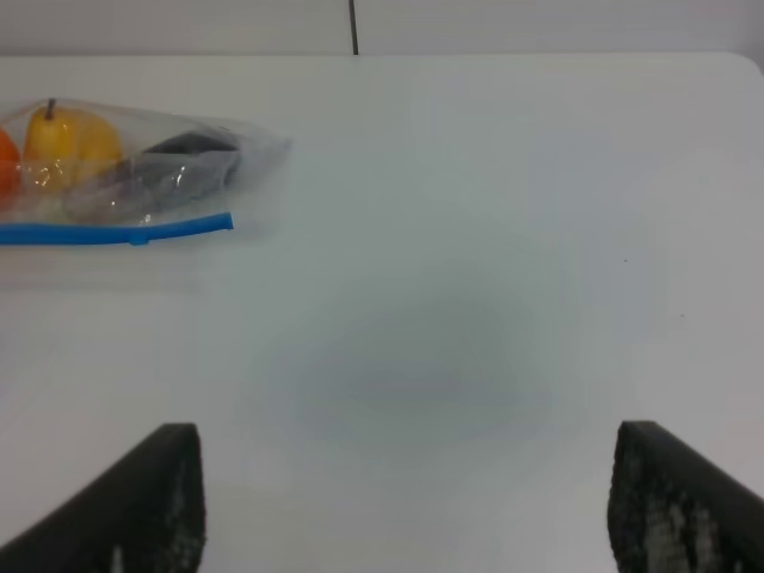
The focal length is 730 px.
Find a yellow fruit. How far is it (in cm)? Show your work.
Pixel: (73, 146)
Endpoints: (23, 159), (108, 121)
Span in the image = √((108 − 23)² + (159 − 121)²) = 93 px
True span ≈ 6.5 cm
Depth = focal length × true span / span in the image = 730 × 6.5 / 93 = 51.0 cm
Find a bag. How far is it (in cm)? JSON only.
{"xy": [93, 173], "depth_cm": 52.0}
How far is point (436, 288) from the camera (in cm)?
48.4
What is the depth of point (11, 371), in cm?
45.2
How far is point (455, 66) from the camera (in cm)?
65.7
